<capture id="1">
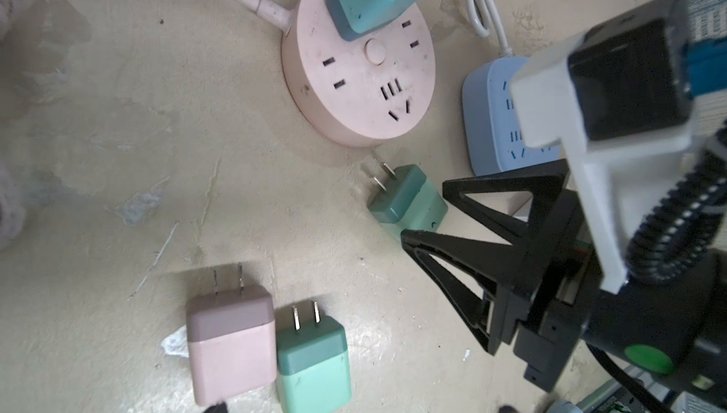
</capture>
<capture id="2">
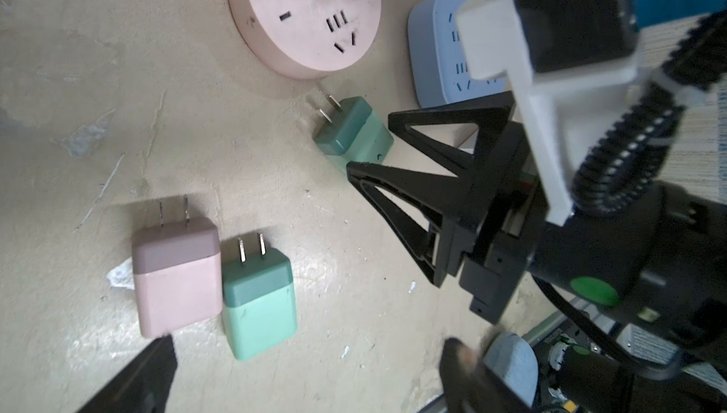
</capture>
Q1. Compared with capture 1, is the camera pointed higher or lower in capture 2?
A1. Lower.

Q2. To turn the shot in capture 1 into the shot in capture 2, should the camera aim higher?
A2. No.

